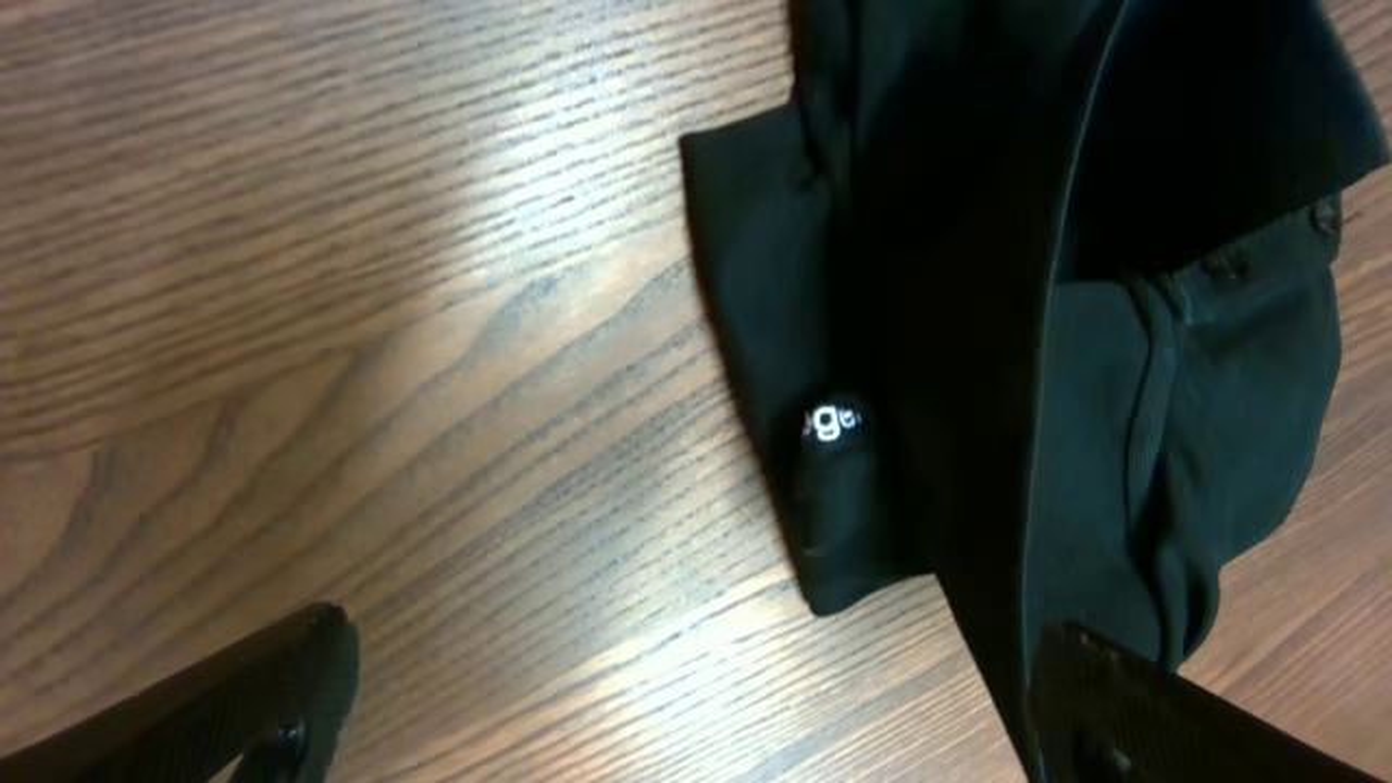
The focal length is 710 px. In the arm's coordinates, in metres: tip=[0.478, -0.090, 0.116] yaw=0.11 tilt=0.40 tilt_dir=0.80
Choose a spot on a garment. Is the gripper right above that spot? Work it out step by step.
Garment: at (1114, 412)
Where the gripper would land: (566, 426)
Error right in the image ≈ 0.196 m
Error up in the image ≈ -0.005 m
Image right, in the arm's axes = (cos(yaw), sin(yaw)) = (cos(0.11), sin(0.11)) = (0.994, 0.110)
Image up, in the arm's axes = (-sin(yaw), cos(yaw)) = (-0.110, 0.994)
Move = error right · image right + error up · image up = 0.196 · (0.994, 0.110) + (-0.005) · (-0.110, 0.994) = (0.195, 0.017) m
Goal = tip + move = (0.478, -0.090) + (0.195, 0.017) = (0.673, -0.073) m
Distance to move = √(0.195² + 0.017²) = 0.196 m
Lined up (within 0.02 m)? 0.196 ≥ 0.02, so no
